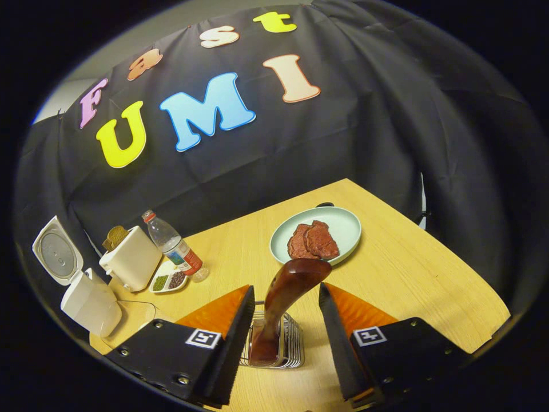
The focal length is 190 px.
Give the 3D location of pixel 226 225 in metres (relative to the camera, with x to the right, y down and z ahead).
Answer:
(-0.174, 0.077, 0.640)

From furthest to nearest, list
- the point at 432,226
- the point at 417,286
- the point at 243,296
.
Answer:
the point at 432,226 > the point at 417,286 > the point at 243,296

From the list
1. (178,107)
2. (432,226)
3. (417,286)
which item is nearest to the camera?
(417,286)

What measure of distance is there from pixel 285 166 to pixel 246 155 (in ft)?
0.524

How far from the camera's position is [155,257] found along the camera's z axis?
540mm

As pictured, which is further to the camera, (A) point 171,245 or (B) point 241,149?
(B) point 241,149

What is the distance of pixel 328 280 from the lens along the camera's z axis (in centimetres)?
27.0

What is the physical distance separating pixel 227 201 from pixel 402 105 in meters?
0.804

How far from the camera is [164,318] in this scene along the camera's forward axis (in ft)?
0.965

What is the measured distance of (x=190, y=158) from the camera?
2.192ft

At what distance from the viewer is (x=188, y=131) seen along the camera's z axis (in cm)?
62.6

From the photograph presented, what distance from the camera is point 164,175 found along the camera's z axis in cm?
68.3

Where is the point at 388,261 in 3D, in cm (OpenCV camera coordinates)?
(18.5, 10.2, 24.5)

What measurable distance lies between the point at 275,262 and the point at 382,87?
0.768 metres

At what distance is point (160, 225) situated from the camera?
343mm

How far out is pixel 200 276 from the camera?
39.3 cm

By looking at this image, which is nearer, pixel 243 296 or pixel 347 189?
pixel 243 296

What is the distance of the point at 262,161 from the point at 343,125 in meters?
0.366

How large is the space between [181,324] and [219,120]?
72.9cm

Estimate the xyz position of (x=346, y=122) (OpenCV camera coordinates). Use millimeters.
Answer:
(286, -384, 629)

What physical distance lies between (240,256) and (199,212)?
407 mm

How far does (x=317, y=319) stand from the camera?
20.7 cm
